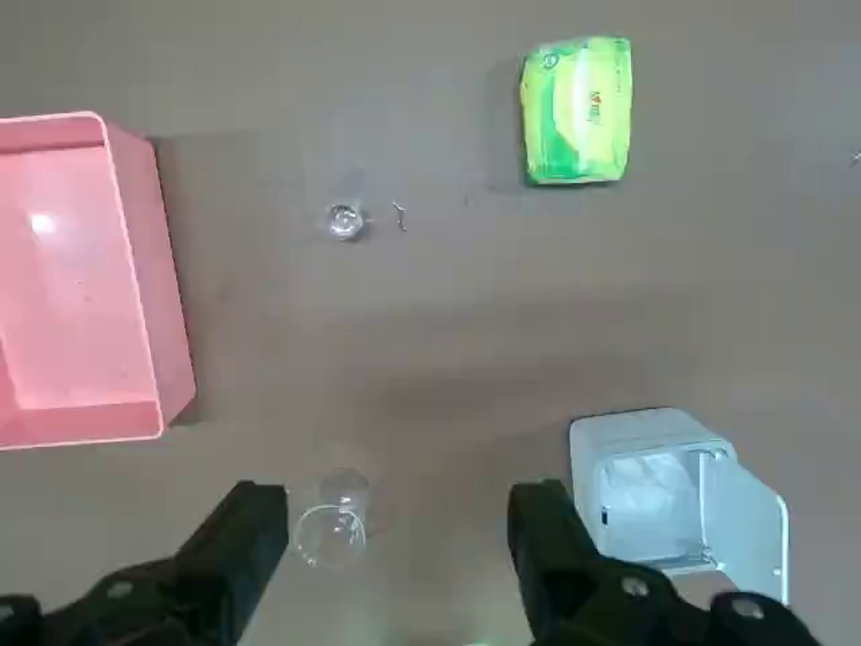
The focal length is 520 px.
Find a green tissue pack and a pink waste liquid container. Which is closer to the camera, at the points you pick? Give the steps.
Green tissue pack: at (577, 111), depth ≈ 50.9 cm
Pink waste liquid container: at (85, 283), depth ≈ 59.9 cm
Compare the depths: 50.9 < 59.9
Answer: green tissue pack
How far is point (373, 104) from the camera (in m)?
0.56
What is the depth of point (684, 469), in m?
0.58
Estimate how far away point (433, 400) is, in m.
0.63
